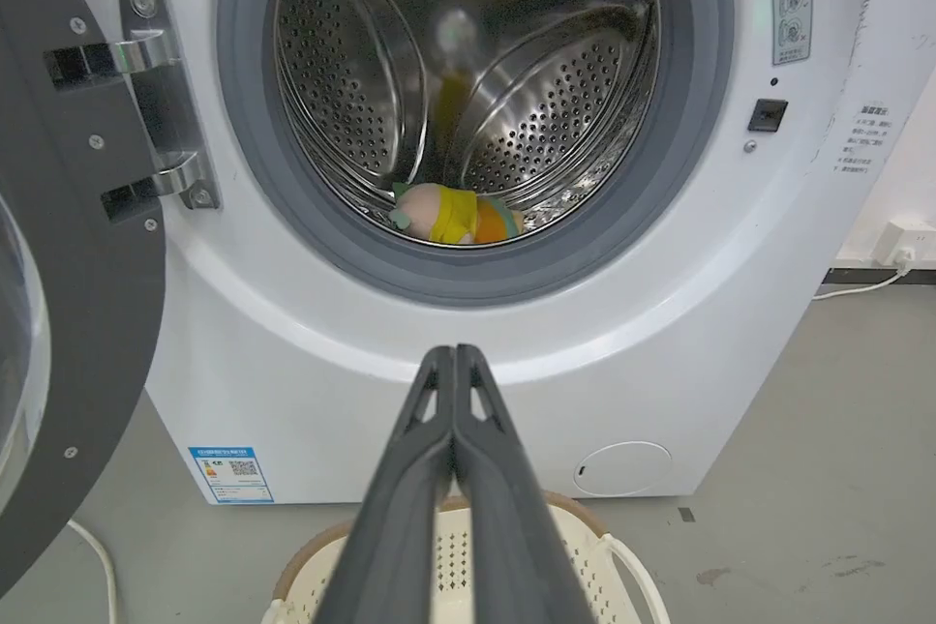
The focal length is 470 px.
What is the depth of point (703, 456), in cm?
55.2
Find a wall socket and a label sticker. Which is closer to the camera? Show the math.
Wall socket: at (907, 234), depth ≈ 95.8 cm
Label sticker: at (226, 463), depth ≈ 52.4 cm
Compare the depths: 52.4 < 95.8
Closer to the camera: label sticker
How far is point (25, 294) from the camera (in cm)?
20.3
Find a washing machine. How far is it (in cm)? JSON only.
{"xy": [136, 154], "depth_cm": 28.0}
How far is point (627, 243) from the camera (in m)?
0.390
